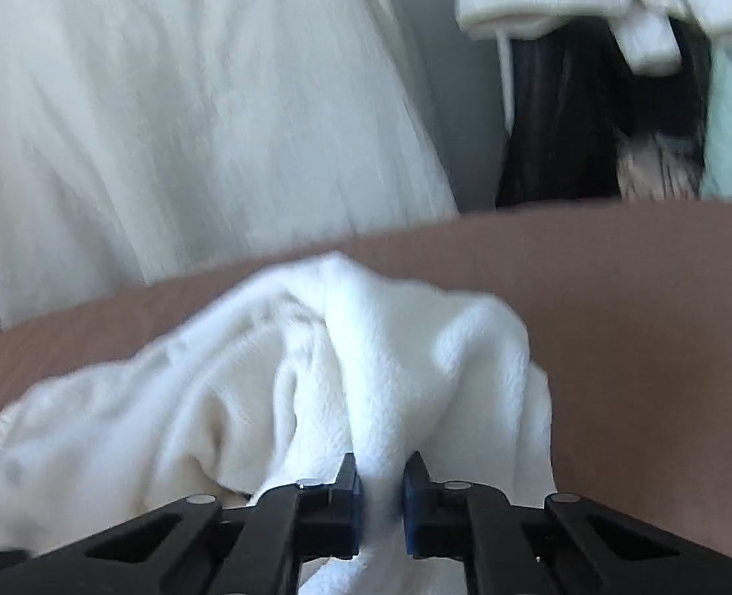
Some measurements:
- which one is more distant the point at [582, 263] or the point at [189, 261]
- The point at [189, 261].
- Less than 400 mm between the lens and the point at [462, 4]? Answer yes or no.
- No.
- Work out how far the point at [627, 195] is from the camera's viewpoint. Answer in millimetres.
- 796 mm.
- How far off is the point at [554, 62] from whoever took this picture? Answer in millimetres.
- 630 mm.
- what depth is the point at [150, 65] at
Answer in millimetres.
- 576 mm.
